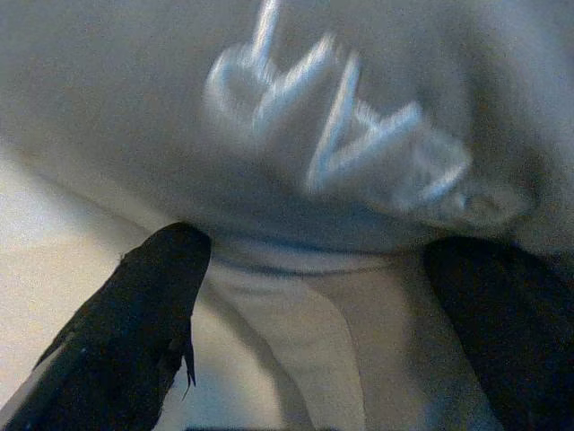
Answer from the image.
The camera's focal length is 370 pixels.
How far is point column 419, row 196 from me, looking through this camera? Its depth is about 70mm.
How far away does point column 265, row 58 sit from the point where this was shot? Around 61mm.
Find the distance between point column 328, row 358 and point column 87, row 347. Close to 63mm.
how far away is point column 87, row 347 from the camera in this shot Its depth is about 55mm.
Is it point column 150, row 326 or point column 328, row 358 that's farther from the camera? My answer is point column 328, row 358.
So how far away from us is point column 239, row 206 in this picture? About 81mm.
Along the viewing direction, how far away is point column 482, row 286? Depth: 75mm.
